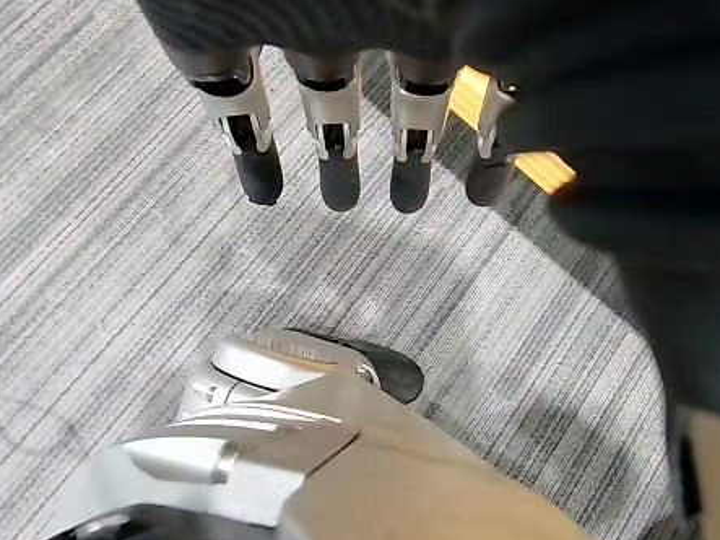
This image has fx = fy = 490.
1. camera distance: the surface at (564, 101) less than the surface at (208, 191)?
yep
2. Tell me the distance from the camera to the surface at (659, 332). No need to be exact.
0.07m
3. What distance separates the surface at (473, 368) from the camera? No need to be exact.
0.57m
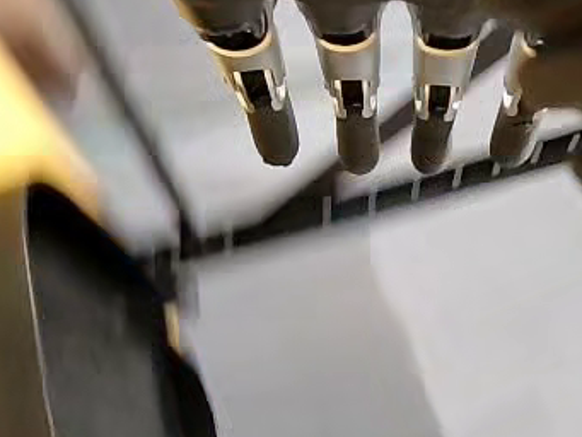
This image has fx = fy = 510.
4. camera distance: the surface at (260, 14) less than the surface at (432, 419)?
yep
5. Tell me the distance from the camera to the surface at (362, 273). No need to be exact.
0.82m
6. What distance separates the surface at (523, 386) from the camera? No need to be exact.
0.74m
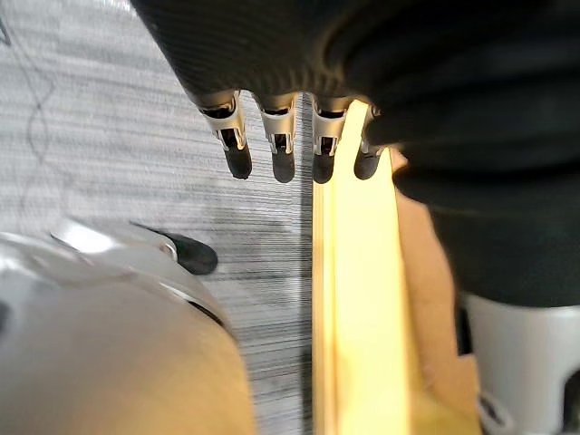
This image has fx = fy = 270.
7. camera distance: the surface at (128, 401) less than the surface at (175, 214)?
yep
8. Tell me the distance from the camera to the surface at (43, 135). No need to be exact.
0.44m
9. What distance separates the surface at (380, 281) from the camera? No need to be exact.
0.46m
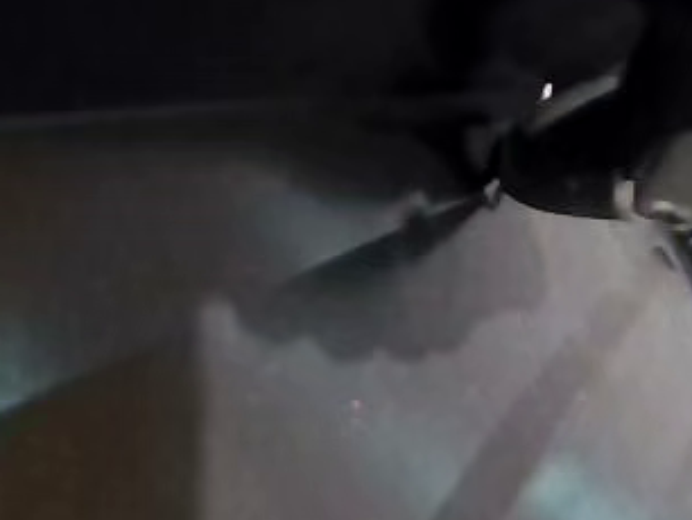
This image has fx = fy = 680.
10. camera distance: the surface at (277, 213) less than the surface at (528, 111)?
yep
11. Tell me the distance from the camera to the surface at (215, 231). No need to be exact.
0.06m
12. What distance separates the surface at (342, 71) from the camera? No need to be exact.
0.08m
